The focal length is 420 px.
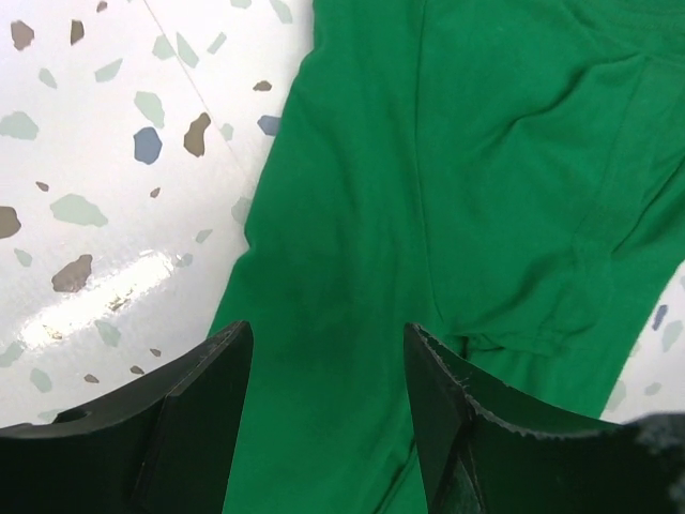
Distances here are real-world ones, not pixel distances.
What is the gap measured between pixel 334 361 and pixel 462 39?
6.64 inches

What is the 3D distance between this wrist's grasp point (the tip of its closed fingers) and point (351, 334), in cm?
5.8

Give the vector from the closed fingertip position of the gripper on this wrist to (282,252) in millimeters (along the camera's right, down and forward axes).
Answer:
(-23, -28, 45)

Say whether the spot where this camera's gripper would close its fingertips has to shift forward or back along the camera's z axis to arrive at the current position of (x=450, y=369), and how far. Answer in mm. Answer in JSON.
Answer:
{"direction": "back", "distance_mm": 51}

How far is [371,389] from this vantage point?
0.209 metres

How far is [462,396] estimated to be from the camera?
0.082 metres

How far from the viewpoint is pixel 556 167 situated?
0.708ft

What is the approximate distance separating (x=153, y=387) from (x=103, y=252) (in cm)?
12.3

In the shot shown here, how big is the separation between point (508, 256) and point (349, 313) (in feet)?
0.281

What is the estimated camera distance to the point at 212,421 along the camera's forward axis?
4.06 inches

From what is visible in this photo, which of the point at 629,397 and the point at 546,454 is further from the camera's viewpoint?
the point at 629,397

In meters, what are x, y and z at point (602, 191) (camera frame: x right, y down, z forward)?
(0.135, -0.037, 0.221)

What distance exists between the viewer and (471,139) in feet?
0.680

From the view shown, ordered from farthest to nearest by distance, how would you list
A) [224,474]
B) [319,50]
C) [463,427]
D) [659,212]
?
[659,212] > [319,50] > [224,474] > [463,427]

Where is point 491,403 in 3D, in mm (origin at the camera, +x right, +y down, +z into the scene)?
(27, 27, 78)

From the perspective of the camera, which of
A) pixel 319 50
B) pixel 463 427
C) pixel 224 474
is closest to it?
pixel 463 427

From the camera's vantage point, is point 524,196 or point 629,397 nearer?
point 524,196

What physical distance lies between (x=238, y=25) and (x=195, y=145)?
0.057 meters

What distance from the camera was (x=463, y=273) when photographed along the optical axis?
0.206 meters

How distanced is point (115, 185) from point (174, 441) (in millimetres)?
141

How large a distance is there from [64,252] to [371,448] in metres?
0.172

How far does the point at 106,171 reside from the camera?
0.594 ft

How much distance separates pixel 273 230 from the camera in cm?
19.1

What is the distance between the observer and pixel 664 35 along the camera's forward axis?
22.0cm

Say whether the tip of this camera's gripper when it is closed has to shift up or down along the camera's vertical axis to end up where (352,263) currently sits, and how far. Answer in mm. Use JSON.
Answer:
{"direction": "up", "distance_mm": 23}

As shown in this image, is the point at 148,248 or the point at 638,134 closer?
the point at 148,248

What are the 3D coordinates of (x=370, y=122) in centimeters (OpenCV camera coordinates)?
(1.0, -6.4, 19.2)
